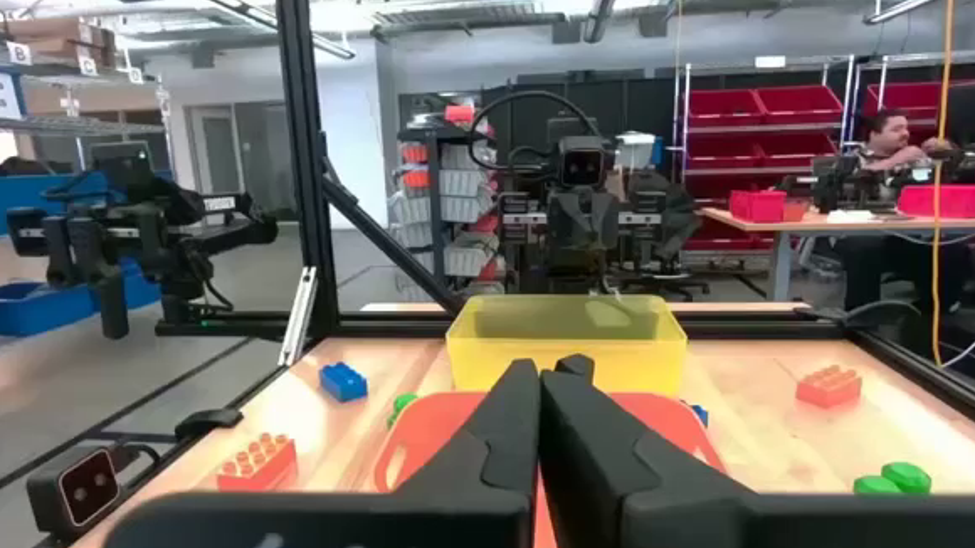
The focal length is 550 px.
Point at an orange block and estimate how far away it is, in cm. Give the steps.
Pixel: (831, 387)
Edge pixels: (797, 397), (860, 377)
Size in the image = √((860 − 797)² + (397 − 377)²) = 66 px
Physical size ≈ 6.5 cm
Depth = focal length × physical size ÷ size in the image = 550 × 6.5 ÷ 66 = 54.2 cm
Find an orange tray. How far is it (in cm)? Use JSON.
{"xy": [434, 416], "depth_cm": 40.9}
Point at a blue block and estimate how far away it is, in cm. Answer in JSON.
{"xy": [340, 382], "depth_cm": 59.5}
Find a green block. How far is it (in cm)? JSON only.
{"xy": [905, 474], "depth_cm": 35.9}
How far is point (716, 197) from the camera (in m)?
3.540
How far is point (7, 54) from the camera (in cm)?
310.8
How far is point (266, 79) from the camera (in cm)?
465.3
